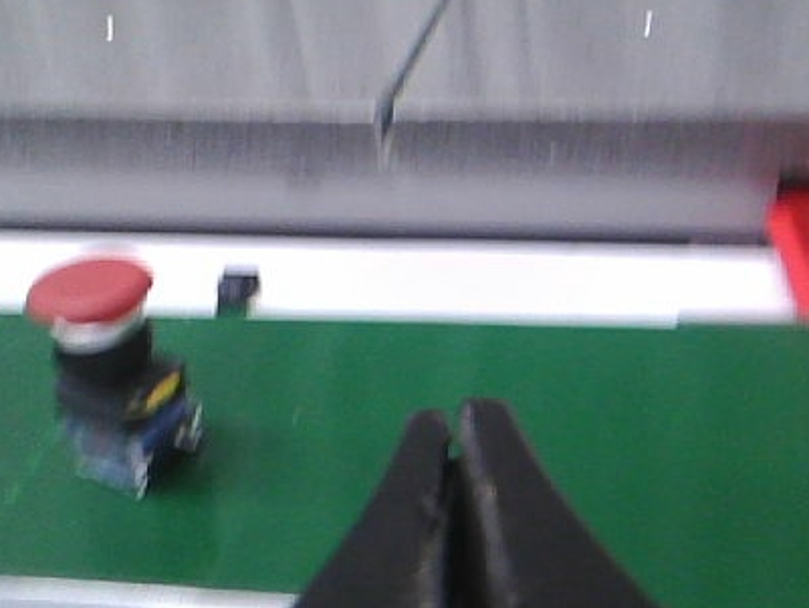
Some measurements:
1. How far is the red button laterally from where the fingertips are? Tell me briefly.
About 11.3 centimetres to the left.
2. Would a 8.2 centimetres advance of the TCP along its approach vector fall short of the red button? Reply YES or NO.
YES.
